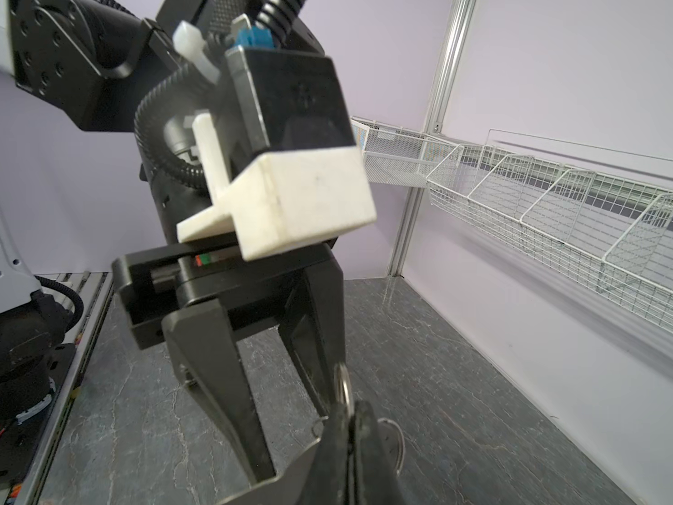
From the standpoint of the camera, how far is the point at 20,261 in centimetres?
34.2

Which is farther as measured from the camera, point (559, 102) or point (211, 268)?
point (559, 102)

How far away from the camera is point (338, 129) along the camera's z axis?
7.6 cm

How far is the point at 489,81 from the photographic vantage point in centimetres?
65.5

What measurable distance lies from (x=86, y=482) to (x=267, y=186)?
451 millimetres

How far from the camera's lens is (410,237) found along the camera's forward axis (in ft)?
3.020

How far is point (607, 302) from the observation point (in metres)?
0.491

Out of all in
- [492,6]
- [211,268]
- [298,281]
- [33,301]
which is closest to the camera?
[211,268]

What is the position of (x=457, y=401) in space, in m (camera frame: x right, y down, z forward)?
(0.213, 0.243, 0.534)

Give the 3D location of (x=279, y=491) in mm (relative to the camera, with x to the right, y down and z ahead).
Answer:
(-22, 86, 121)

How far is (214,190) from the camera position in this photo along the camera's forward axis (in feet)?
0.288

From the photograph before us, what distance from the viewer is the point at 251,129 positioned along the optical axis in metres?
0.069

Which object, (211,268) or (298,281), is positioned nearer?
(211,268)

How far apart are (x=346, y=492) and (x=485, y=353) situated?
2.304 ft

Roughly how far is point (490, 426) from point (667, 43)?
0.591m

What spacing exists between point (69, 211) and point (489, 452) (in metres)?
0.847

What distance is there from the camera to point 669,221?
1.322ft

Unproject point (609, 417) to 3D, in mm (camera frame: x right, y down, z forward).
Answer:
(442, 249, 482)

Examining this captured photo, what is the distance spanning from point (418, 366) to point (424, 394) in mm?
64

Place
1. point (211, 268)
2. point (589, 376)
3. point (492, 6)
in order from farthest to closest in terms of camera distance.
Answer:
1. point (492, 6)
2. point (589, 376)
3. point (211, 268)

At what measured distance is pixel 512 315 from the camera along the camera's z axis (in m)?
0.633

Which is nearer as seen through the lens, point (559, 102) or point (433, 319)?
point (559, 102)

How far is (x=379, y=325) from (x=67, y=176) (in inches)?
26.61
